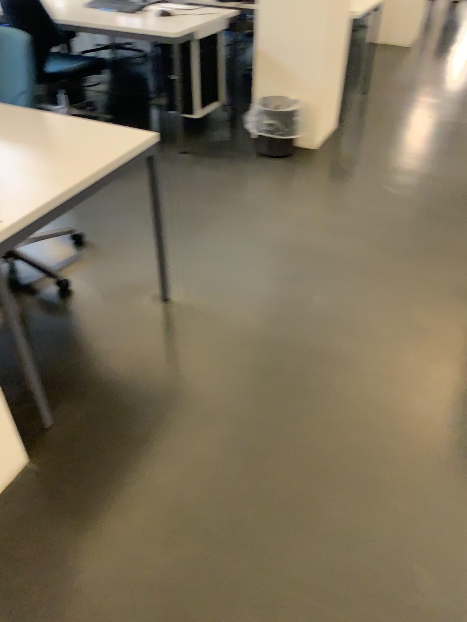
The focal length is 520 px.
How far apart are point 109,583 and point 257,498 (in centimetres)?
46

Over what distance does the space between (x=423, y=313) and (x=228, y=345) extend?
858 mm

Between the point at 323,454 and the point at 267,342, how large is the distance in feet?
1.79

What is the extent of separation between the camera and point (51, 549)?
1414 millimetres

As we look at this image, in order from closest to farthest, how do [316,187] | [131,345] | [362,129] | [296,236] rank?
[131,345], [296,236], [316,187], [362,129]

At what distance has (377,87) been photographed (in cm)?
469

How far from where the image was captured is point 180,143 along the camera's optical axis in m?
3.68

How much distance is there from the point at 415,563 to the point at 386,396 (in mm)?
594

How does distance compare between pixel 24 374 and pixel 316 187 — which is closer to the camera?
pixel 24 374

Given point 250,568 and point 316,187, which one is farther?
point 316,187

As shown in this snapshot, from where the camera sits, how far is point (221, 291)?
233 cm

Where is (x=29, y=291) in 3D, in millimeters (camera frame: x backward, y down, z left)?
(-2312, -57, 905)

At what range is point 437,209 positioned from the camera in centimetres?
295

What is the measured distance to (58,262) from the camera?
97.3 inches

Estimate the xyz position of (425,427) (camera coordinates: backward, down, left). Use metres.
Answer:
(-1.75, 0.42, -0.65)

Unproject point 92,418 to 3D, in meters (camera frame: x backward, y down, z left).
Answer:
(-1.76, 0.39, 0.48)

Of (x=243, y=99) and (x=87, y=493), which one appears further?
(x=243, y=99)

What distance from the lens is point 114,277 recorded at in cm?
241

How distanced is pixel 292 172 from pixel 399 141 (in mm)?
973

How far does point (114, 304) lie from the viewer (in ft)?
7.40

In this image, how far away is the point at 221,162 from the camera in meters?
3.41

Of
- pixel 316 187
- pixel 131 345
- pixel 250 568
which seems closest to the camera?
pixel 250 568

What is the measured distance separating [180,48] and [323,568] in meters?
3.14
